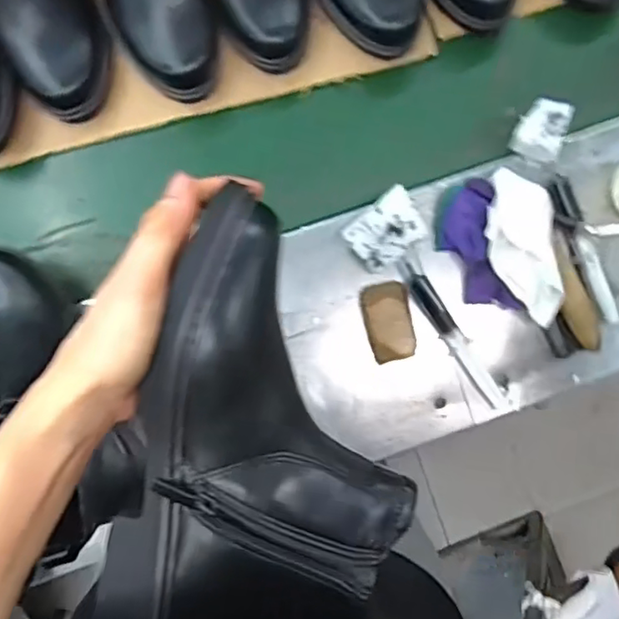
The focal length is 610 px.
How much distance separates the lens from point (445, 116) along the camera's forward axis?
2.194 ft

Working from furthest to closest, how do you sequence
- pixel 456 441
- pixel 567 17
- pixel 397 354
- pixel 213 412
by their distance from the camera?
pixel 456 441, pixel 567 17, pixel 397 354, pixel 213 412

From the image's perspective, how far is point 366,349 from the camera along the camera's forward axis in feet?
1.882

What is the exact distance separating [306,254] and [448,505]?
966 millimetres

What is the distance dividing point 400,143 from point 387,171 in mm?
35

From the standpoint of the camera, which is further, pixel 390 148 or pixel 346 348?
pixel 390 148

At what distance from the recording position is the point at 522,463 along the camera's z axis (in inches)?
56.05

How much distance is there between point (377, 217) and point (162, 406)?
11.84 inches

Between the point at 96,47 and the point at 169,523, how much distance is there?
1.475 ft

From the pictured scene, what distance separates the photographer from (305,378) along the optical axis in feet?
1.862

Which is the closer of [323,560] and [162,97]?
[323,560]

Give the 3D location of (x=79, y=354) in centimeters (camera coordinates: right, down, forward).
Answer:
(-10.3, 2.1, 28.2)

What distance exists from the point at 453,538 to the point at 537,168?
1.009 metres

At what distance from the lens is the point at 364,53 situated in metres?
0.610

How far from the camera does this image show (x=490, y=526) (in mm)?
1358

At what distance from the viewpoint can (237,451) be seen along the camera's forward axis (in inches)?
12.44

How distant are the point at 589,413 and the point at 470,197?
3.204ft

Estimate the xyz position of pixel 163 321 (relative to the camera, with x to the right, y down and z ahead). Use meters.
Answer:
(-0.066, 0.006, 0.284)

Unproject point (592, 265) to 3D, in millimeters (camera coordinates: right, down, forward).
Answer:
(264, -40, 561)

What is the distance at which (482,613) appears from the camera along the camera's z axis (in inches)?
53.16

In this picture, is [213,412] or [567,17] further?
[567,17]

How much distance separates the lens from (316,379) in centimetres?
56.8

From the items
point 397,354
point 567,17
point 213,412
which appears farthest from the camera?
point 567,17
